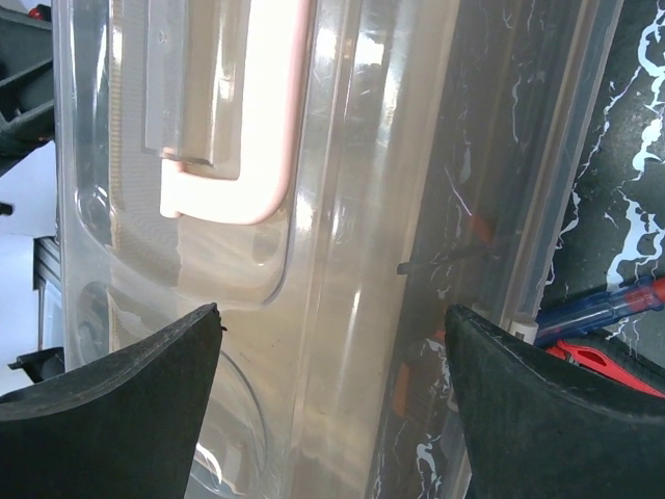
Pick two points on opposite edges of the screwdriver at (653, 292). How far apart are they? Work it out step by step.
Real size ~ 1.9 cm
Edge pixels: (649, 278), (659, 310)
Size in the image = sqrt((659 - 649)**2 + (310 - 278)**2) = 34 px
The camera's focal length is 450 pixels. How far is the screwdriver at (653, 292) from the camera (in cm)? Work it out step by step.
Distance = focal length * real size / size in the image = 450 * 1.9 / 34 = 25.1 cm
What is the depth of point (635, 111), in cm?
25.3
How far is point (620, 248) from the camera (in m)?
0.27
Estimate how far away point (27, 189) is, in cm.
67.9
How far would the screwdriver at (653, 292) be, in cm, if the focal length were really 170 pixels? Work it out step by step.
Distance = focal length * real size / size in the image = 170 * 1.9 / 34 = 9.5 cm
